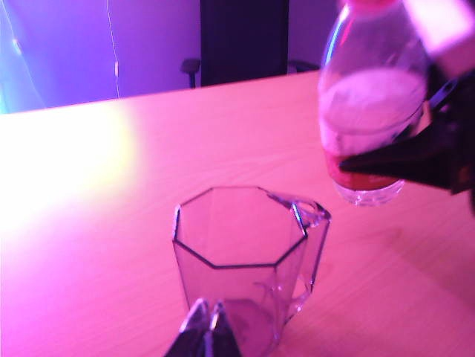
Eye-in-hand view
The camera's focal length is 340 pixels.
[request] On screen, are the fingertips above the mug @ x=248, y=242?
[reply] no
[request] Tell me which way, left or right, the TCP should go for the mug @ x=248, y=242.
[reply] right
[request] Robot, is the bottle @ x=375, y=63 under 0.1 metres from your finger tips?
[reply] no
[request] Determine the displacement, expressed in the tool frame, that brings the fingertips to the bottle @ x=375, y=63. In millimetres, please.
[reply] right: 85 millimetres, up: 42 millimetres, forward: 144 millimetres
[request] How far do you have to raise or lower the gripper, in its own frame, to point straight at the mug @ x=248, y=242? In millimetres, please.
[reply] down: 83 millimetres
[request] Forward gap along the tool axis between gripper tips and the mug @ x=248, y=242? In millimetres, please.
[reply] 132 millimetres
